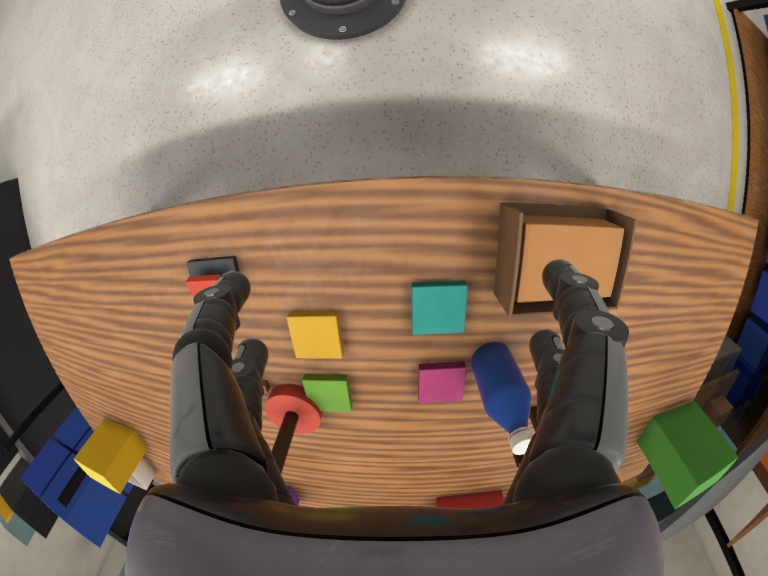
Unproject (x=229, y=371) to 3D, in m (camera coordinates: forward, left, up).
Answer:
(0.069, 0.039, -0.021)

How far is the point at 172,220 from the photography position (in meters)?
0.382

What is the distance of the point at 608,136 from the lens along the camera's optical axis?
0.922m

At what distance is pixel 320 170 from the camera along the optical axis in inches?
41.47

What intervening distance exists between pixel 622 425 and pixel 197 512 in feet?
0.226

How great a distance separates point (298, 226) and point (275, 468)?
0.344 m

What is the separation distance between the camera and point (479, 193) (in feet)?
1.180

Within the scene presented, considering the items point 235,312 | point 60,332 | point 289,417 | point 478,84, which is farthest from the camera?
point 478,84

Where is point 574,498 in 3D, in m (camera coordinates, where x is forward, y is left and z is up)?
(0.028, -0.025, -0.028)

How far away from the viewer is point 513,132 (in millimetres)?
963

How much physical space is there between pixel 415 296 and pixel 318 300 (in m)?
0.138

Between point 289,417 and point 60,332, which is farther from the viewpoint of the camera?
point 60,332

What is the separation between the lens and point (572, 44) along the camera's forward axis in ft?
2.539

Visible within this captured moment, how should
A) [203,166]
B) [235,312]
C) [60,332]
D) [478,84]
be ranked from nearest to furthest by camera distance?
[235,312]
[60,332]
[478,84]
[203,166]

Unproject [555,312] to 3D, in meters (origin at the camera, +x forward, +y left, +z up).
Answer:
(0.105, -0.066, -0.009)

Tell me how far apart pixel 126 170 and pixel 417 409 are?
5.280 feet

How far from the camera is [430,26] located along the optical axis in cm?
80.8

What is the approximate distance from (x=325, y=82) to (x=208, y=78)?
20.05 inches

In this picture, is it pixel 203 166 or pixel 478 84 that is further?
pixel 203 166

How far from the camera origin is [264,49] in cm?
84.7

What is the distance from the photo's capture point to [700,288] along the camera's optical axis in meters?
0.395

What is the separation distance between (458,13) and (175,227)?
1.157m

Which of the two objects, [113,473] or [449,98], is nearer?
[113,473]
